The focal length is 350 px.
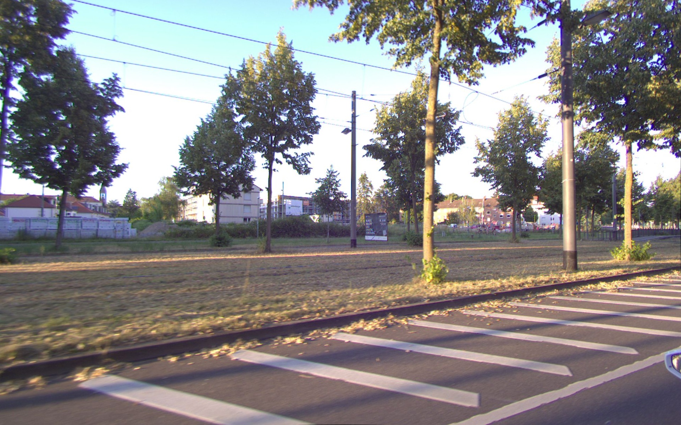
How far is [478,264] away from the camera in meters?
11.0

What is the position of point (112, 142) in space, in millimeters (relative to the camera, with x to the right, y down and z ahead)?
(-16138, -4894, 24412)

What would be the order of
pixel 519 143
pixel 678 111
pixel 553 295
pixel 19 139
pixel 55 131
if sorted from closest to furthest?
pixel 553 295
pixel 678 111
pixel 19 139
pixel 55 131
pixel 519 143

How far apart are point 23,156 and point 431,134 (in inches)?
997

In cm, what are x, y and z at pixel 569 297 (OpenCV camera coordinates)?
(429, 151, 662)

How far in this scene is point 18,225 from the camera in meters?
30.2

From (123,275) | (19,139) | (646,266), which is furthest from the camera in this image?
(19,139)

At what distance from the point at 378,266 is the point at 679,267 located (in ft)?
32.4

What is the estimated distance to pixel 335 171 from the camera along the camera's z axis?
33187 mm

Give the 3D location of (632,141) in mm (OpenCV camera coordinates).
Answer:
(9804, -2399, 11811)

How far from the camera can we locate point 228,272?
8828mm

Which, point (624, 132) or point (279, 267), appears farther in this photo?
point (624, 132)

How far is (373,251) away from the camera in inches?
613

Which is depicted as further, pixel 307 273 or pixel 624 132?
pixel 624 132

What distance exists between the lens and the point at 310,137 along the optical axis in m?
16.9

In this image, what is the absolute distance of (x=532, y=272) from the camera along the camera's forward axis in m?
8.59

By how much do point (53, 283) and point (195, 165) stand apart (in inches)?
750

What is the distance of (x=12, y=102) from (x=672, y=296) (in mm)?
19510

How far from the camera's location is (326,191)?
107ft

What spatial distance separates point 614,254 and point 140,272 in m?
15.9

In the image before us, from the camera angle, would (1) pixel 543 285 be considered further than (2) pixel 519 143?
No

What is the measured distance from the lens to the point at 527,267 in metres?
9.51

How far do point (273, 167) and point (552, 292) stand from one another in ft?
44.1
